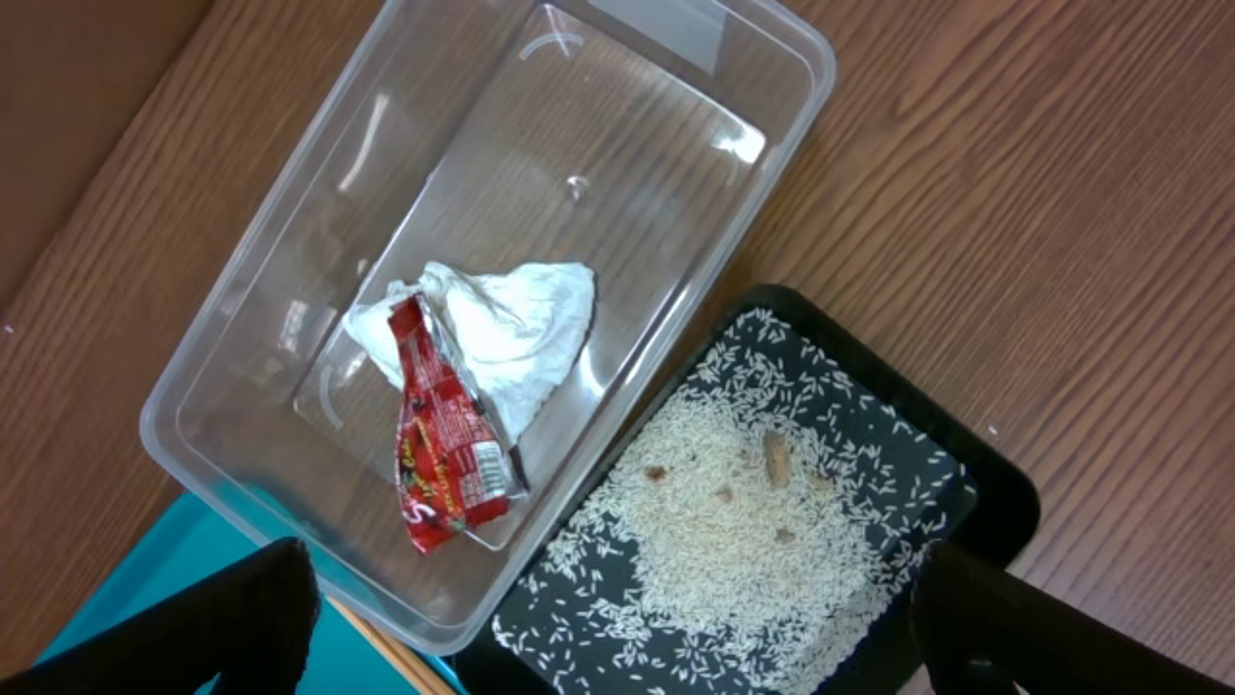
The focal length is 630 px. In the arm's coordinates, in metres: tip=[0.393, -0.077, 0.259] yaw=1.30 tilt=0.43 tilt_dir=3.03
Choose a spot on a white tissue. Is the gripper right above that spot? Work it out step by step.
White tissue: pixel (516, 315)
Spot straight below the gripper: (647, 404)
Offset right in the picture ≈ -0.073 m
Offset up in the picture ≈ 0.050 m
Picture right, in the arm's axes = (cos(yaw), sin(yaw)) = (cos(1.30), sin(1.30)) = (0.267, 0.964)
Picture up, in the arm's axes = (-sin(yaw), cos(yaw)) = (-0.964, 0.267)
Move = offset right × picture right + offset up × picture up = -0.073 × (0.267, 0.964) + 0.050 × (-0.964, 0.267) = (-0.068, -0.057) m
Goal = tip + move = (0.393, -0.077) + (-0.068, -0.057) = (0.325, -0.134) m
Length of the move = √((-0.068)² + (-0.057)²) = 0.089 m
Lined up (within 0.02 m)? 0.089 ≥ 0.02, so no
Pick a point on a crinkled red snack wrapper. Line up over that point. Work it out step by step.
Crinkled red snack wrapper: pixel (456, 479)
Spot straight below the gripper: (647, 404)
Offset right in the picture ≈ -0.104 m
Offset up in the picture ≈ -0.040 m
Picture right, in the arm's axes = (cos(yaw), sin(yaw)) = (cos(1.30), sin(1.30)) = (0.267, 0.964)
Picture up, in the arm's axes = (-sin(yaw), cos(yaw)) = (-0.964, 0.267)
Move = offset right × picture right + offset up × picture up = -0.104 × (0.267, 0.964) + (-0.040) × (-0.964, 0.267) = (0.011, -0.111) m
Goal = tip + move = (0.393, -0.077) + (0.011, -0.111) = (0.404, -0.188) m
Length of the move = √(0.011² + (-0.111)²) = 0.112 m
Lined up already (within 0.02 m)? 0.112 ≥ 0.02, so no
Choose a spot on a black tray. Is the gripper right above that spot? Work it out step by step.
Black tray: pixel (992, 531)
Spot straight below the gripper: (647, 404)
Offset right in the picture ≈ 0.180 m
Offset up in the picture ≈ -0.062 m
Picture right, in the arm's axes = (cos(yaw), sin(yaw)) = (cos(1.30), sin(1.30)) = (0.267, 0.964)
Picture up, in the arm's axes = (-sin(yaw), cos(yaw)) = (-0.964, 0.267)
Move = offset right × picture right + offset up × picture up = 0.180 × (0.267, 0.964) + (-0.062) × (-0.964, 0.267) = (0.108, 0.157) m
Goal = tip + move = (0.393, -0.077) + (0.108, 0.157) = (0.501, 0.080) m
Length of the move = √(0.108² + 0.157²) = 0.191 m
Lined up (within 0.02 m)? 0.191 ≥ 0.02, so no
